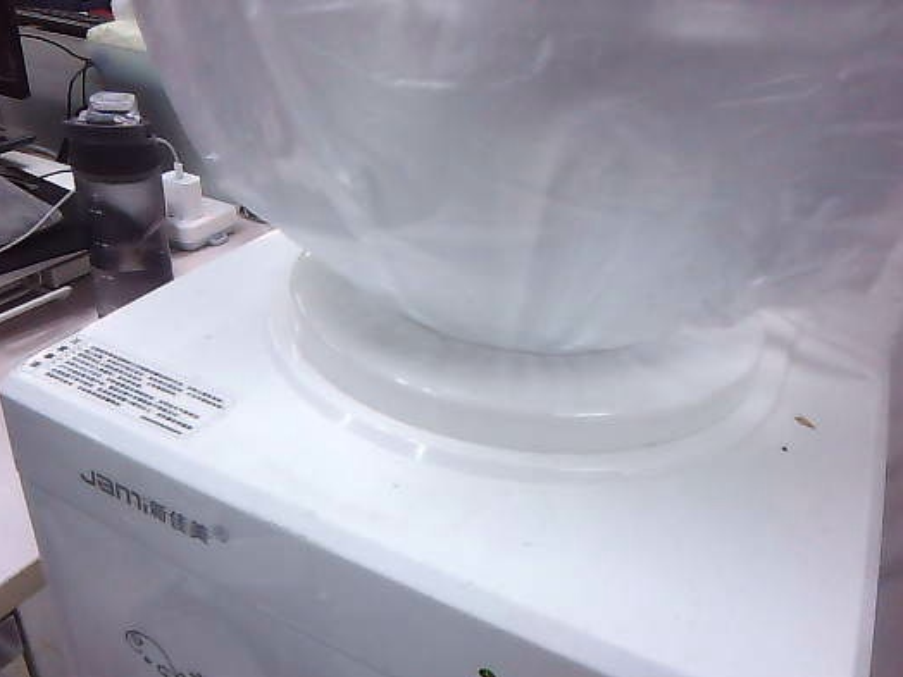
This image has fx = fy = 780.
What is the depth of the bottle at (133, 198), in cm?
63.9
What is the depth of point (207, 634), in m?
0.294
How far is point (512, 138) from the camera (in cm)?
19.1
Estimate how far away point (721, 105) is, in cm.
18.1
